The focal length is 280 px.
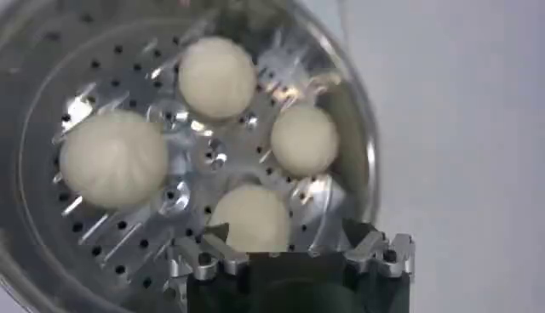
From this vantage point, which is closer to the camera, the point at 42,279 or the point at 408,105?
the point at 42,279

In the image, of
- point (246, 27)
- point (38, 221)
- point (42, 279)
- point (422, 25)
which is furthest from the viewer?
point (422, 25)

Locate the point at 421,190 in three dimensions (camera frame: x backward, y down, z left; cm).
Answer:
(-44.1, 4.8, -23.4)

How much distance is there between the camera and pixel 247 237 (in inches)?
8.60

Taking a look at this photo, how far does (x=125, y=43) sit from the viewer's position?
0.252 meters

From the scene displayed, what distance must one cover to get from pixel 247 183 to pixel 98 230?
0.129 metres

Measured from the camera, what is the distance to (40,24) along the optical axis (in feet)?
0.613

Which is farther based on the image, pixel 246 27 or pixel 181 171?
pixel 246 27

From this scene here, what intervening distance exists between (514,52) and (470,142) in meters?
0.140

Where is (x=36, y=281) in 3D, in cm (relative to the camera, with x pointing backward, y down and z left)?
(-15.0, 6.6, 13.1)

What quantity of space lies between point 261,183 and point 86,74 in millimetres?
181

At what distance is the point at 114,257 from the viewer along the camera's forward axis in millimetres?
212

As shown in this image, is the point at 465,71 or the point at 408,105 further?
the point at 408,105

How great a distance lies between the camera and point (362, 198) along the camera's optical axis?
26.1 centimetres

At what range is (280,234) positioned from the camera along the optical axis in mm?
232

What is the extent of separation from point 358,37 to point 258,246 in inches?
20.35

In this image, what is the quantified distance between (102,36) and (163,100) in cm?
7.5

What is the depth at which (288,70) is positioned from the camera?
0.314m

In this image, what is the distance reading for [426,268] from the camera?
1.351 feet

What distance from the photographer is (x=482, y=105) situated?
401 mm

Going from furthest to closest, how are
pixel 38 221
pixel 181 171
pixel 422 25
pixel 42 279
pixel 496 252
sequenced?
pixel 422 25
pixel 496 252
pixel 181 171
pixel 38 221
pixel 42 279

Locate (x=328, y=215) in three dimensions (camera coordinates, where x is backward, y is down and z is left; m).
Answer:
(-0.302, 0.060, -0.058)

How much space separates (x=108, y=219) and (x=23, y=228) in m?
0.050
